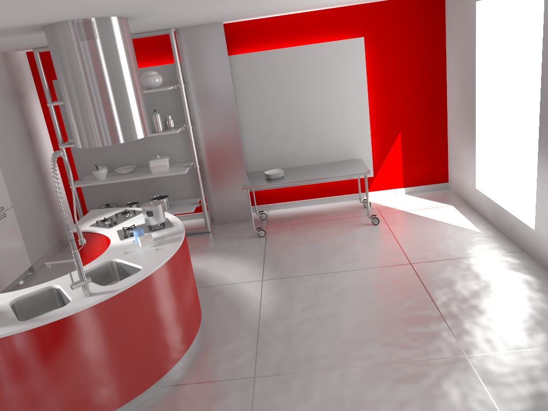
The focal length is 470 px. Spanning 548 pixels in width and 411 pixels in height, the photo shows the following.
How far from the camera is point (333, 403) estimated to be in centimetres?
306

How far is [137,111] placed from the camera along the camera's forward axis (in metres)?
3.89

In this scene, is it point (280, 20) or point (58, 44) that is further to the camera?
point (280, 20)

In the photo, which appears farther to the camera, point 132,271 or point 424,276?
point 424,276

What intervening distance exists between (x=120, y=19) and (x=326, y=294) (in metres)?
2.91

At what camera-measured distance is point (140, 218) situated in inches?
175

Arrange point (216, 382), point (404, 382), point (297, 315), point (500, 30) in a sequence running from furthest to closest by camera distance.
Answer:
1. point (500, 30)
2. point (297, 315)
3. point (216, 382)
4. point (404, 382)

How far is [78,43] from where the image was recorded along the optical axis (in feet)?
11.6

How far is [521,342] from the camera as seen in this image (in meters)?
3.39

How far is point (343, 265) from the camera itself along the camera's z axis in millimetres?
4909

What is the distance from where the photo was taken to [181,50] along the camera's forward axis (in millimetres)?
5891

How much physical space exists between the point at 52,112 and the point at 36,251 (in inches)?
69.3

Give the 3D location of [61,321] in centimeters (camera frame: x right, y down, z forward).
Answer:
(-126, 69, 283)

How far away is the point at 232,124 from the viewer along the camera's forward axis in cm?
617

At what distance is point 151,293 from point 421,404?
1.90 metres

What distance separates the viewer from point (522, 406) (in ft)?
9.29

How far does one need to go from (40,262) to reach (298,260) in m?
3.32

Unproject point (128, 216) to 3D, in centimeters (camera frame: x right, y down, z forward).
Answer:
(-139, 10, 452)

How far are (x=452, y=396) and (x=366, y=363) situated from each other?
24.5 inches

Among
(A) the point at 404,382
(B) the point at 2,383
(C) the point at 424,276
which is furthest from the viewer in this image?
(C) the point at 424,276

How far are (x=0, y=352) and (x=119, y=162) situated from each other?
400cm

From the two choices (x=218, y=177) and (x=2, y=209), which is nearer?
(x=2, y=209)

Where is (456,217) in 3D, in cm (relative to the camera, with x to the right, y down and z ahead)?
(221, 14, 575)
